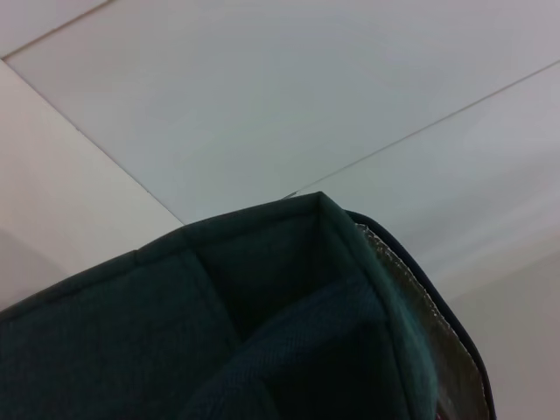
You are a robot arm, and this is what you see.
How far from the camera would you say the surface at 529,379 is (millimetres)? 1530 millimetres
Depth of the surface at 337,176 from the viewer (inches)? 27.7 inches
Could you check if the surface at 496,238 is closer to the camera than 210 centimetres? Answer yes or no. Yes
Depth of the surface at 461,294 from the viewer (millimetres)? 1580 millimetres
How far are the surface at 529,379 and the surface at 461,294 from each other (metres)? 0.296 metres
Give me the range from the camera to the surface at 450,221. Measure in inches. 39.8 inches
